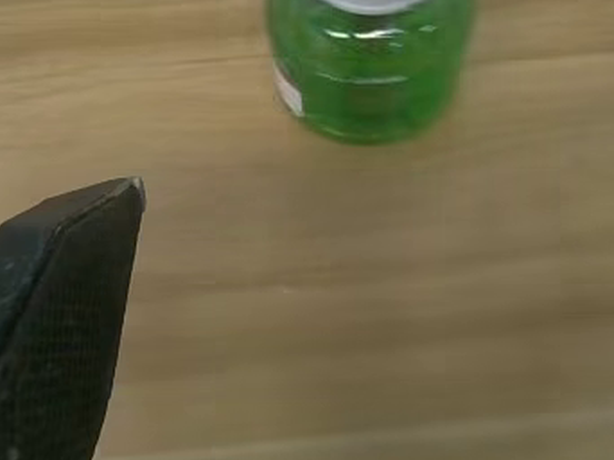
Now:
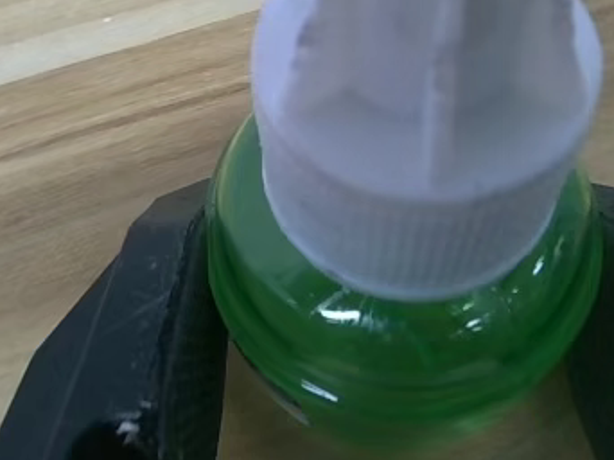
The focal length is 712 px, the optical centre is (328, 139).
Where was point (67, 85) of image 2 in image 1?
out of view
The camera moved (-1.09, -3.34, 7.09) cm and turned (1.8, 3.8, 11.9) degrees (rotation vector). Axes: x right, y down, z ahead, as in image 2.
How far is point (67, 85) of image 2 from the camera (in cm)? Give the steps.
In image 1: out of view, so can't triangulate
Depth ≈ 12.3 cm
